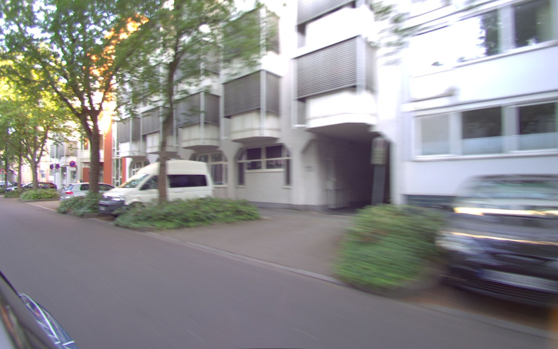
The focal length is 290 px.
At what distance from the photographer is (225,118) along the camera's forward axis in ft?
49.5

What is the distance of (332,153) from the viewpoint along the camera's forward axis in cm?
1355

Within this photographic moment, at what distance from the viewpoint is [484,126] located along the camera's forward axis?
1252cm

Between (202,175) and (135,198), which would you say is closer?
(135,198)

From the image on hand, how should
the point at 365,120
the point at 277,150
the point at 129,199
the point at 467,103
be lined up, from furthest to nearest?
the point at 277,150, the point at 129,199, the point at 365,120, the point at 467,103

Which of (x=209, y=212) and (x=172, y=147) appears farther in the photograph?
(x=172, y=147)

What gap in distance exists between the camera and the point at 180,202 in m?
11.7

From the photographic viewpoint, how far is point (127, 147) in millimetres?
22989

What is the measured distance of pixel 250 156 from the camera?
617 inches

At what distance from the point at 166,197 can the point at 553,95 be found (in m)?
11.8

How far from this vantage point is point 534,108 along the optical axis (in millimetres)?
10396

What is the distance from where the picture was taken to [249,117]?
45.0 ft

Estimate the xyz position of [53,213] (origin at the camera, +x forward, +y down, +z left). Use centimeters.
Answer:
(1519, 203, 1161)

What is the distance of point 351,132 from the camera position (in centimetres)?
1261

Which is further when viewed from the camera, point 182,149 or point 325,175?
point 182,149

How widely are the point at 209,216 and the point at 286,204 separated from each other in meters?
5.10

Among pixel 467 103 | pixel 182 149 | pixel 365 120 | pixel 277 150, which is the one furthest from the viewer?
pixel 182 149

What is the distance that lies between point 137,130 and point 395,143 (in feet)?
61.6

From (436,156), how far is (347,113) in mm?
3225

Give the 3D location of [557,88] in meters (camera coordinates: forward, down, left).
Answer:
(7.63, -2.16, -7.44)

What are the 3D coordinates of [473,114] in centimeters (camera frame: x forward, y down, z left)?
(1115, -219, -764)

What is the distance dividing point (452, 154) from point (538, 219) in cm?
634

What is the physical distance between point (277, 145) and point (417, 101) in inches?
261
